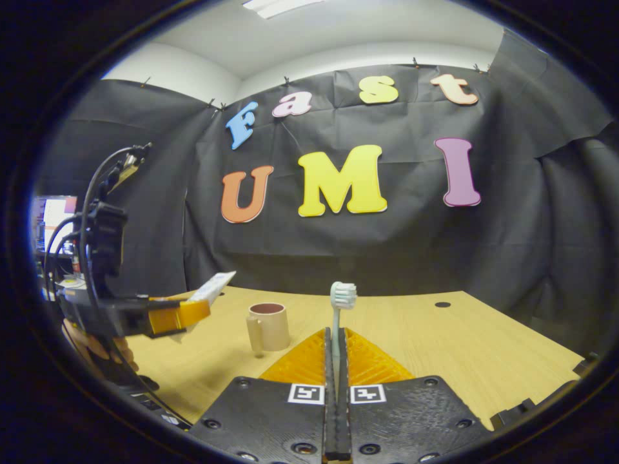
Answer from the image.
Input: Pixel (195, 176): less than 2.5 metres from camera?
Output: yep
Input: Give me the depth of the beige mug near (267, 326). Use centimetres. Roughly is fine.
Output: approximately 34 centimetres
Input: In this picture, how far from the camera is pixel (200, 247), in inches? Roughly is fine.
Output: approximately 42 inches
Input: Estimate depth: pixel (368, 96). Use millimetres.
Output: approximately 785 millimetres
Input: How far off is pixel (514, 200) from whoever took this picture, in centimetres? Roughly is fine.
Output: approximately 49 centimetres
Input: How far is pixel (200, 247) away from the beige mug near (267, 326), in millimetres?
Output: approximately 905 millimetres
